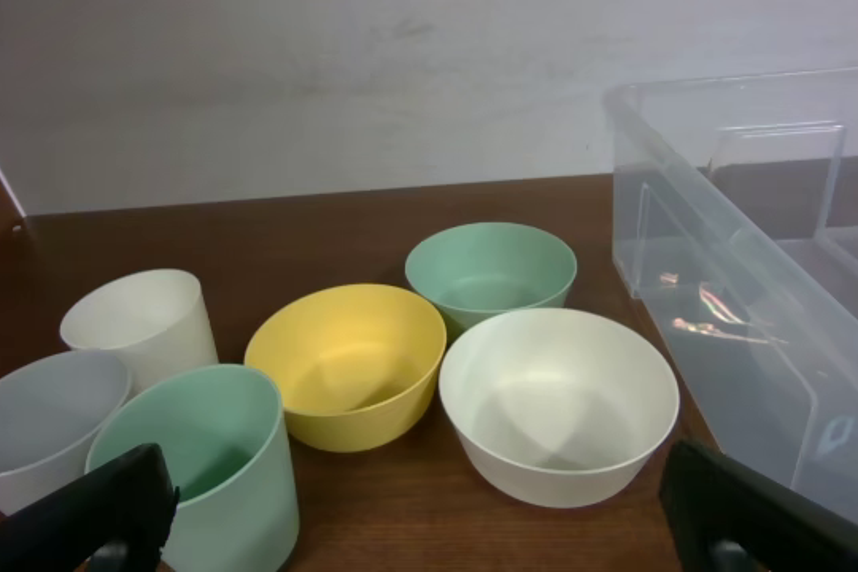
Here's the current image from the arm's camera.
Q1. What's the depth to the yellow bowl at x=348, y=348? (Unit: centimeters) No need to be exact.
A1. about 36 centimeters

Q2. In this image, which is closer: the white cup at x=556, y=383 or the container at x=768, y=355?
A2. the container

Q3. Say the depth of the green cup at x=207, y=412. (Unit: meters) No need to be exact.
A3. about 0.25 meters

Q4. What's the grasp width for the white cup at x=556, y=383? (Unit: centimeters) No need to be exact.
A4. about 12 centimeters

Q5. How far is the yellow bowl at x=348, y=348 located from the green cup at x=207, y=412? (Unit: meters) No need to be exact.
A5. about 0.13 meters

